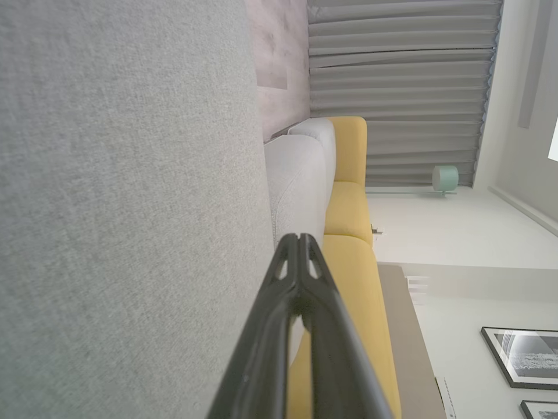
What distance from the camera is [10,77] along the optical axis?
0.342ft

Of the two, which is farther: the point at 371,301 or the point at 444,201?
the point at 444,201

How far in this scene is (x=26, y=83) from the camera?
11.0 cm

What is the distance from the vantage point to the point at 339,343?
0.06 meters

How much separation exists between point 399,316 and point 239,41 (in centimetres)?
156.0

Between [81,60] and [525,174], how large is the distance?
3822 mm

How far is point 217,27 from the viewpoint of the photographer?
269 millimetres

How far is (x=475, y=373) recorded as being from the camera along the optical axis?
1381 millimetres

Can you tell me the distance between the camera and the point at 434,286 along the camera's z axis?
1.96 metres

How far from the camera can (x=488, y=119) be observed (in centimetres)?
313.7

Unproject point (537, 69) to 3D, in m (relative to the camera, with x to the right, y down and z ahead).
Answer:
(2.605, -1.423, 2.646)

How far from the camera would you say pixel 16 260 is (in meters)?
0.10

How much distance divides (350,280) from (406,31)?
3.10 metres

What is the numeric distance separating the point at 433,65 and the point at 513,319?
277.0cm

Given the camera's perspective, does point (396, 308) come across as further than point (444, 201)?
No

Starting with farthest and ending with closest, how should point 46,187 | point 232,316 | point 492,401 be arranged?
point 492,401 > point 232,316 > point 46,187

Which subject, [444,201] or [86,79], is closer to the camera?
[86,79]

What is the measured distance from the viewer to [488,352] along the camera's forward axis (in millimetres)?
1492

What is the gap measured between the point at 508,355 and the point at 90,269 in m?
2.04

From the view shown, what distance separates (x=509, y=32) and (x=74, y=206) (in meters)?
4.13

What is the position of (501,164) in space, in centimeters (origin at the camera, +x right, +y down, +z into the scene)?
(271.7, -55.6, 325.6)

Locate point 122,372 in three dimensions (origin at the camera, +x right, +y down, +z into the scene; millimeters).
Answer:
(-83, 87, 149)

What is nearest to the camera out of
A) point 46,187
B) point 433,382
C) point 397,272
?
point 46,187
